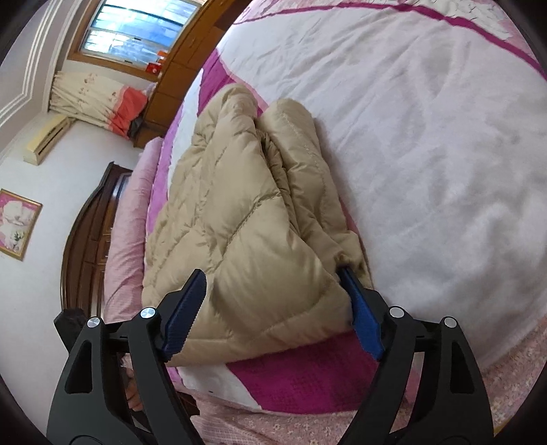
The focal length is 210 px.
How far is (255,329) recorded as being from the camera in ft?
0.388

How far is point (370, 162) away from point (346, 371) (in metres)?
0.159

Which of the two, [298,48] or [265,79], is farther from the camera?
[265,79]

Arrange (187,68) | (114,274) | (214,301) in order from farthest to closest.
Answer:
(187,68) > (114,274) > (214,301)

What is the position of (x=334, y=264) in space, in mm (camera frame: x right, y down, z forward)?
(35, 25, 111)

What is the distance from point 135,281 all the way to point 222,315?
951mm

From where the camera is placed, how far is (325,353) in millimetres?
135

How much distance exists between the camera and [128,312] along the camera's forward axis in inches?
27.71

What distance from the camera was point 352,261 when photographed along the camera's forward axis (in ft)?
0.374

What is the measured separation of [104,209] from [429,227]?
1.988 meters

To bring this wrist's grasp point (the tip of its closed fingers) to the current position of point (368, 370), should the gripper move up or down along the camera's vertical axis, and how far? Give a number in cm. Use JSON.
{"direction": "down", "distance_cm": 7.4}

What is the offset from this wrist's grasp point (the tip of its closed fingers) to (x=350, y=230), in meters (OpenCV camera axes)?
(0.055, -0.028, 0.011)

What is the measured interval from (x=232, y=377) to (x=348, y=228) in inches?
9.55

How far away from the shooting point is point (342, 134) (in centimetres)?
16.2

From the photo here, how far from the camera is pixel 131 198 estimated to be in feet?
3.518

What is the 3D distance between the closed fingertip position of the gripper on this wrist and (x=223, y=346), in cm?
7.3

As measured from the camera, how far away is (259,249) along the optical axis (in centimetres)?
10.6

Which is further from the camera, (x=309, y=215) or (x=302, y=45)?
(x=302, y=45)

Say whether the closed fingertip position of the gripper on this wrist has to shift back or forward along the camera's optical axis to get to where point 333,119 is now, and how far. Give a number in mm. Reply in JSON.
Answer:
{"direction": "forward", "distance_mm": 43}

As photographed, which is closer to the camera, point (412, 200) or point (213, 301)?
point (412, 200)

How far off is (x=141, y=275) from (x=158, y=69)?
2375 mm

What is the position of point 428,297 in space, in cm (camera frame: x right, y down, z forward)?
(8.6, 4.3, 8.2)

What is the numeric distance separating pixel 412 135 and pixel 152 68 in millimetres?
2835

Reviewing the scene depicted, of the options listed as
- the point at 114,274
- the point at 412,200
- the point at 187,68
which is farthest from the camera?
the point at 187,68

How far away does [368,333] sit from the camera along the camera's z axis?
7.6 centimetres

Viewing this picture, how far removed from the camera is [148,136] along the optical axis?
6.646 ft

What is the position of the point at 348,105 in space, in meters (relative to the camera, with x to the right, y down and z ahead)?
(0.071, -0.103, 0.160)
